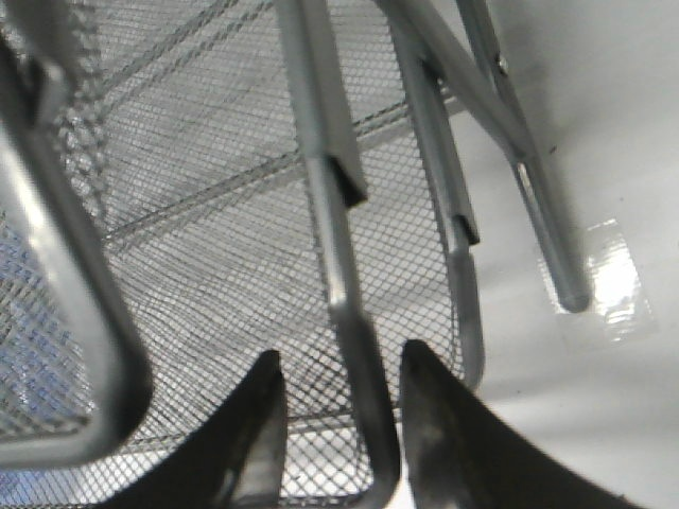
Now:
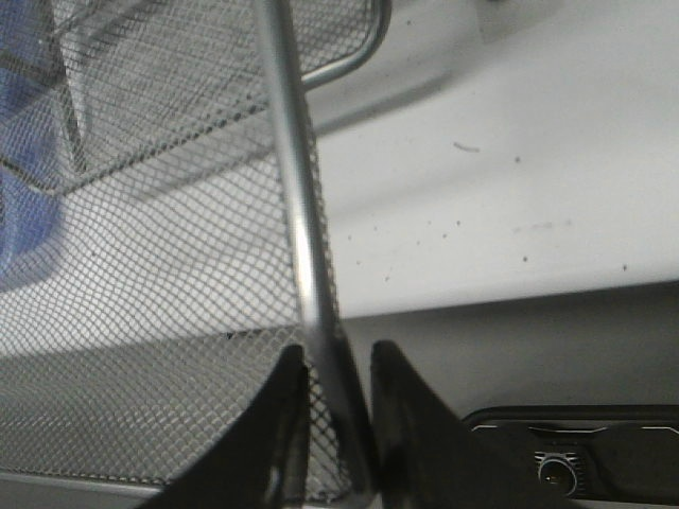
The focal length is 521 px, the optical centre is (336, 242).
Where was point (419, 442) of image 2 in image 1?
on the gripper
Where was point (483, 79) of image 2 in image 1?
[603, 392]
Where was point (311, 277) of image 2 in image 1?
moved
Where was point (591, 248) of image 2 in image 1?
out of view
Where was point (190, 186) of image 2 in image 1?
hidden
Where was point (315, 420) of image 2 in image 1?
on the gripper
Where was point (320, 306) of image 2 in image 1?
moved
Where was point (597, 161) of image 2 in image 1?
out of view
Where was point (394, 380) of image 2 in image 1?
on the gripper
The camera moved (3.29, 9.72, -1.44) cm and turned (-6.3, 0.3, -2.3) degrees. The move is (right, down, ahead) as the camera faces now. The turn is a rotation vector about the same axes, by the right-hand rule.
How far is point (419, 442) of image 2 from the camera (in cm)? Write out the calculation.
Match in image 1: it moves with the camera, so can't triangulate
Estimated depth ≈ 7.4 cm
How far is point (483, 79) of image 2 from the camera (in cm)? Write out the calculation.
Match in image 1: (603, 392)
Lens distortion: small
With the camera's turn undone = (603, 392) rotated by (6.3, -0.3, 2.3) degrees = (588, 341)
Disparity in y = 341 − 79 = 262 px
Pixels from centre = 341 − 242 = 99 px
Depth = (focal length × move down − pixels from centre × move ahead) ÷ disparity = (521 × 9.72 − 99 × (-1.44)) ÷ 262 = (5064.12 − (-142.56)) ÷ 262 = 5206.68 ÷ 262 = 19.9 cm
